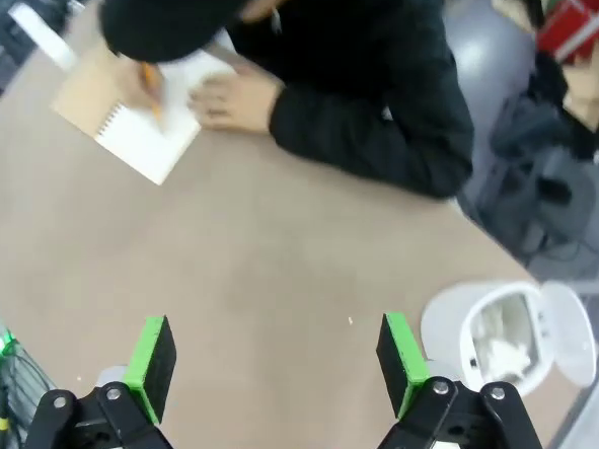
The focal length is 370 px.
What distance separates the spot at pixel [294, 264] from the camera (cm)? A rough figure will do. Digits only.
49

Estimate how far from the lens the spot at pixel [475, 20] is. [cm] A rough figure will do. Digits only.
155

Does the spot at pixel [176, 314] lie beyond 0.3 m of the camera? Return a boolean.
True

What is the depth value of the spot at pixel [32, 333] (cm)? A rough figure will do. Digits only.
47

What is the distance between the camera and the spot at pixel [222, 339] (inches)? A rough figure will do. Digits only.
19

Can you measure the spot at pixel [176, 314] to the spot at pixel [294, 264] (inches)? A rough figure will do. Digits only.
7

